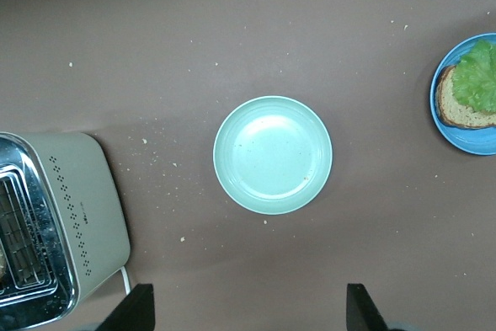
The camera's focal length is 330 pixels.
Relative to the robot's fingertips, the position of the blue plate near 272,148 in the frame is higher.
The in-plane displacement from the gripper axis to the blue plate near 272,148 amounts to 10 millimeters right and 59 millimeters up.
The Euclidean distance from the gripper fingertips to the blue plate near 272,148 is 402 millimeters.
